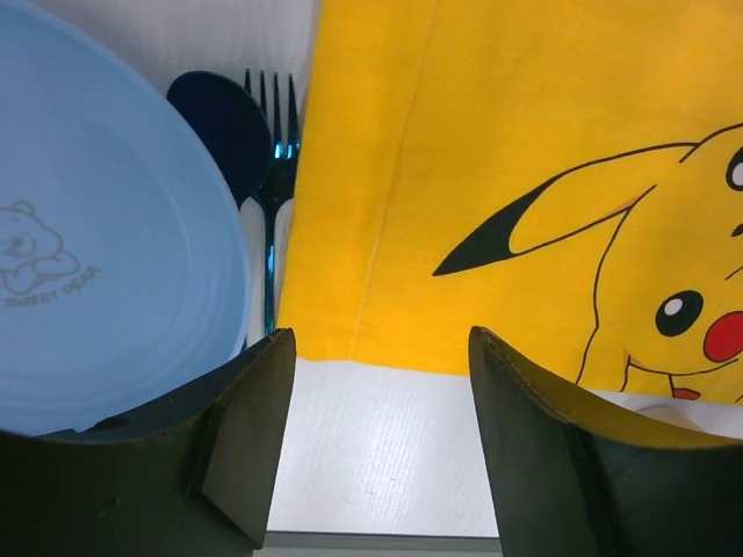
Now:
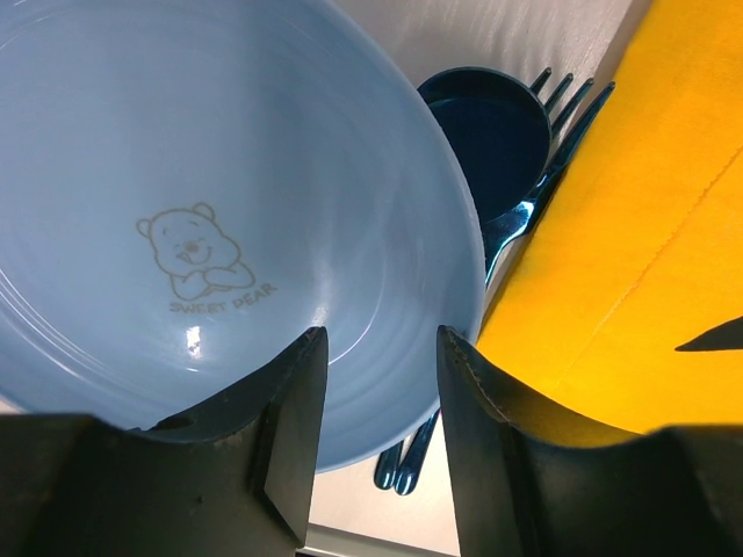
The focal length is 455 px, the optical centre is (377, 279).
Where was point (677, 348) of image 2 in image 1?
[433, 274]
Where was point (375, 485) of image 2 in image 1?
hidden
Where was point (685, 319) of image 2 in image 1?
[428, 248]
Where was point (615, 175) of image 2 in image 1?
[336, 141]
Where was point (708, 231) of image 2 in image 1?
[414, 175]
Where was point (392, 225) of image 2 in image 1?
[182, 198]
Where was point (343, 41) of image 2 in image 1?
[108, 59]
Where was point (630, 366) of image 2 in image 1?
[406, 295]
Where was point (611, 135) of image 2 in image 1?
[322, 112]
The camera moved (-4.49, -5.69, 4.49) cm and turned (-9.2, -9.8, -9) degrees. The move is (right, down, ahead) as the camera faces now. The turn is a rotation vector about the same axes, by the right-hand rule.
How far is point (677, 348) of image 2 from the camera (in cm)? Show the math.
Match in image 1: (433, 274)
Lens distortion: small
Without the rotation = (433, 274) rotated by (9.2, 9.8, 9) degrees = (522, 214)
Shift in x = 522 - 677 = -155 px
Pixels from centre = 522 - 377 = 145 px
Depth = (focal length * move right - pixels from centre * move ahead) / shift = (455 * (-4.49) - 145 * 4.49) / (-155) = (-2042.95 - 651.05) / (-155) = -2694 / (-155) = 17.4 cm
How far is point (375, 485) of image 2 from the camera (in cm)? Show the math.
Match in image 1: hidden, so can't triangulate
Depth ≈ 24.6 cm
